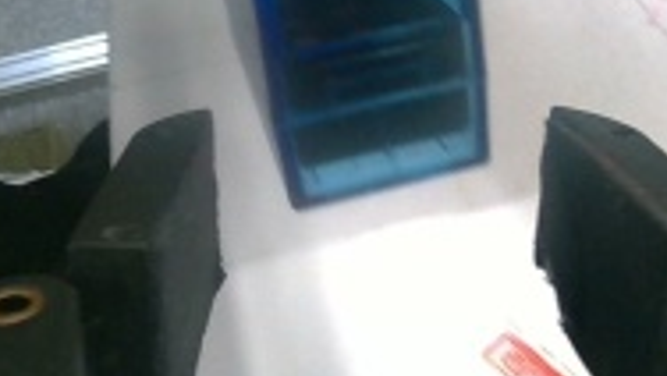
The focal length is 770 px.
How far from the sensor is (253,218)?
0.238 m

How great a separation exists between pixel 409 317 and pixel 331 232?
3.6 cm

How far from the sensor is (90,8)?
136.6cm

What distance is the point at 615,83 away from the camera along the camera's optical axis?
0.851 feet

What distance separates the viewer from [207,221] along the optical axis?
9.4cm

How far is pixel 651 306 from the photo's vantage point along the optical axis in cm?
7.9

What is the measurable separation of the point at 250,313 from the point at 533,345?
7.6 centimetres

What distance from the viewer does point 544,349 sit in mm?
204

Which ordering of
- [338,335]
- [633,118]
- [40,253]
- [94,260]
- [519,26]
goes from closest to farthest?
[94,260] < [338,335] < [633,118] < [519,26] < [40,253]

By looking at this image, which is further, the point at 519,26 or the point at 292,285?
the point at 519,26

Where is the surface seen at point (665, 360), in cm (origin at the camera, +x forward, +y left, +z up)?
(7.8, -3.2, -1.7)

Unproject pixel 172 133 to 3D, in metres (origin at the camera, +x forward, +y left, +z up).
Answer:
(0.095, 0.020, 0.007)

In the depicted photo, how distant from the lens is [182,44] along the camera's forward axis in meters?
0.293

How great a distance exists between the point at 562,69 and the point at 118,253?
8.82 inches

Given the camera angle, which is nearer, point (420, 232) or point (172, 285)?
point (172, 285)

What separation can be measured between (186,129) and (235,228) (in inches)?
5.64

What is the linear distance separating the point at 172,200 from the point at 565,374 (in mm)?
148

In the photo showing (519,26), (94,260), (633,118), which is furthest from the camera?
(519,26)

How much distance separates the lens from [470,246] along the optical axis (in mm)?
225

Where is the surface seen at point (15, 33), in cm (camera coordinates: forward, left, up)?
(135.5, 57.3, 27.9)

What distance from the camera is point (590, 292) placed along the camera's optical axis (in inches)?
3.63

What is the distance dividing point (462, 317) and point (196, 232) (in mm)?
136

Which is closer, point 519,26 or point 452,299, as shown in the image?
point 452,299
